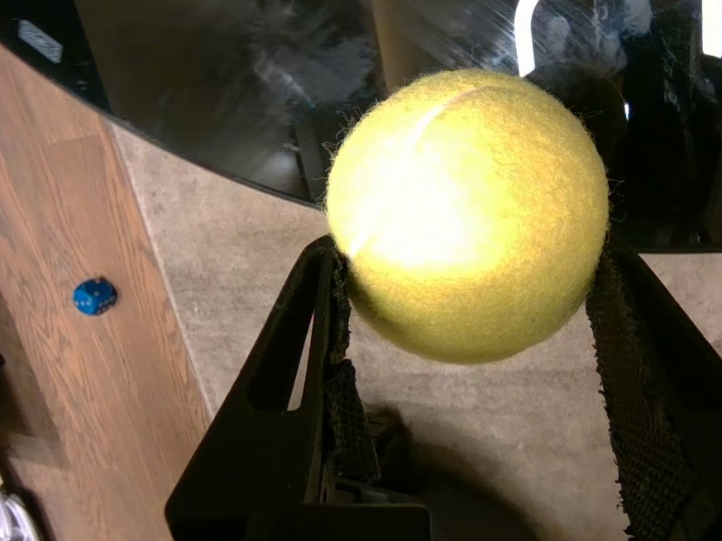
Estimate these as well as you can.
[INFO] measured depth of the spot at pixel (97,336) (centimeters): 108.1
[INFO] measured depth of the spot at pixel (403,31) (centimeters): 20.1
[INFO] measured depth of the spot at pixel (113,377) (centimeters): 110.7
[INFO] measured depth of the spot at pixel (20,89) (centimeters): 92.0
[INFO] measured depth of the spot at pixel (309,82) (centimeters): 22.6
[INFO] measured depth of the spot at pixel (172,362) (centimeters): 100.8
